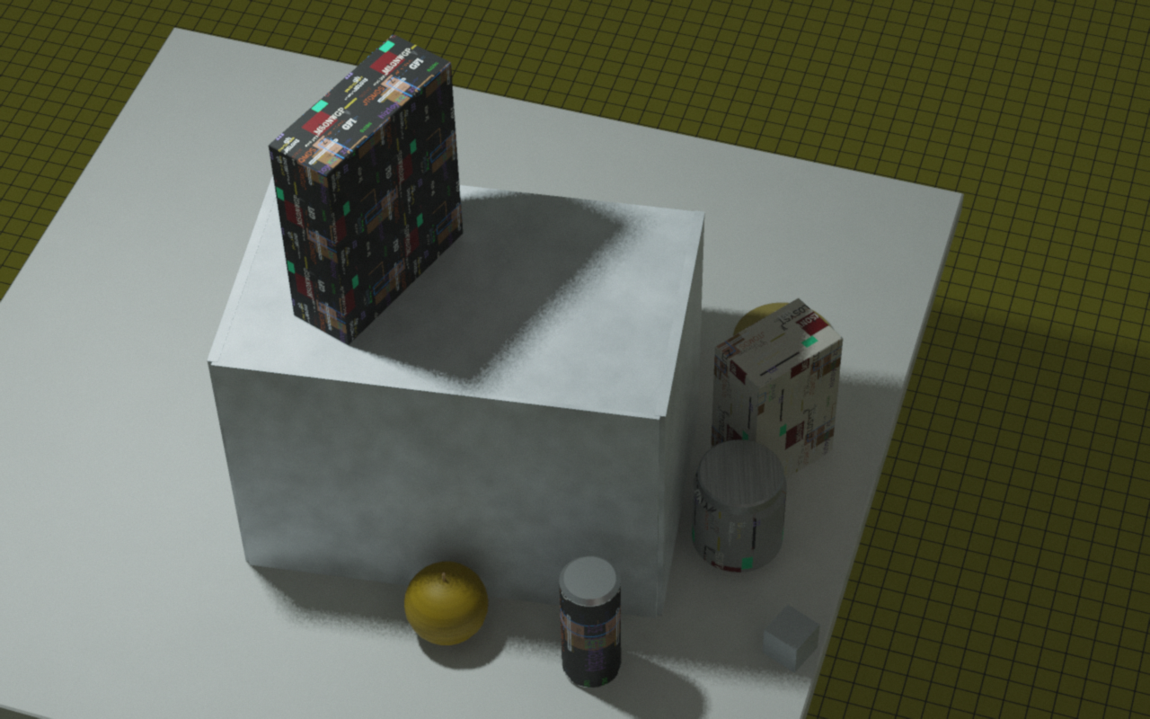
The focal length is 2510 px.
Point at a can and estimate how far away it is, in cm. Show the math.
Pixel: (590, 621)
Opposite edges: (561, 621), (620, 621)
Span in the image = 620 − 561 = 59 px
True span ≈ 5.1 cm
Depth = focal length × true span / span in the image = 2510 × 5.1 / 59 = 217.0 cm
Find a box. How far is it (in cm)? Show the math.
Pixel: (368, 188)
Opposite edges: (286, 266), (453, 104)
Span in the image = √((453 − 286)² + (266 − 104)²) = 233 px
True span ≈ 19.4 cm
Depth = focal length × true span / span in the image = 2510 × 19.4 / 233 = 209.0 cm
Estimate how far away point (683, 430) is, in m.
2.278
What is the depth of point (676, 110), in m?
3.629
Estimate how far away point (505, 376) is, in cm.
210.4
